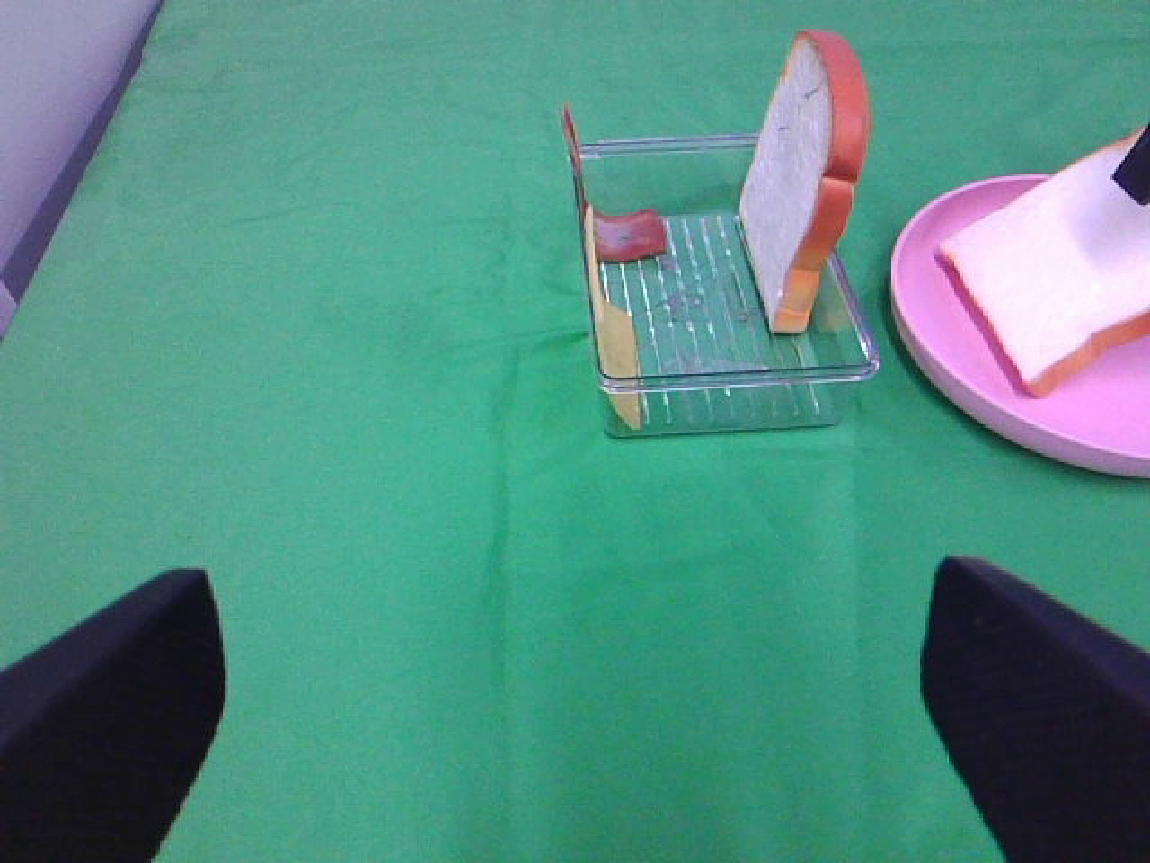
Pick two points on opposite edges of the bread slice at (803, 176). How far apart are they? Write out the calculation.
True size ≈ 13.7 cm
Opposite edges: (763, 302), (846, 43)
Size in pixels = √((846 - 763)² + (302 - 43)²) = 272 px
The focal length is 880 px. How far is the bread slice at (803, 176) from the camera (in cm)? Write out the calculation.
Depth = focal length × true size / size in pixels = 880 × 13.7 / 272 = 44.3 cm
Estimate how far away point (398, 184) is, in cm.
57.8
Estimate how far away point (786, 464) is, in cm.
43.5
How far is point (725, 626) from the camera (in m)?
0.381
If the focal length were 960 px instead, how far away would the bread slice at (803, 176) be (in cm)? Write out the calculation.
Depth = focal length × true size / size in pixels = 960 × 13.7 / 272 = 48.4 cm
